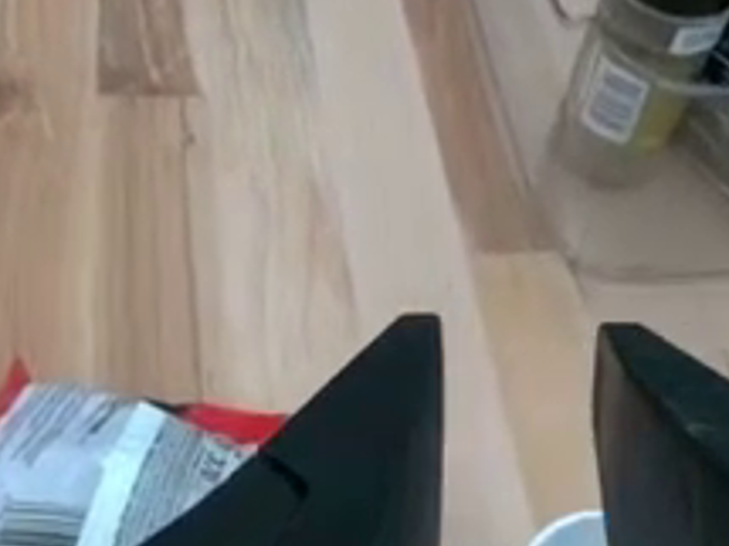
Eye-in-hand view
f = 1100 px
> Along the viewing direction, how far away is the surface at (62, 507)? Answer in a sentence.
The z-distance from the camera to the surface at (62, 507) is 11.1 inches.
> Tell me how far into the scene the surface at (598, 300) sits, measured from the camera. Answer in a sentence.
The depth at the surface at (598, 300) is 15.7 inches.
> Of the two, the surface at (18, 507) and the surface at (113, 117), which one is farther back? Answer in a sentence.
Out of the surface at (18, 507) and the surface at (113, 117), the one further from the camera is the surface at (113, 117).
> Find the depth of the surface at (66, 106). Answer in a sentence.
The distance from the camera to the surface at (66, 106) is 16.8 inches.
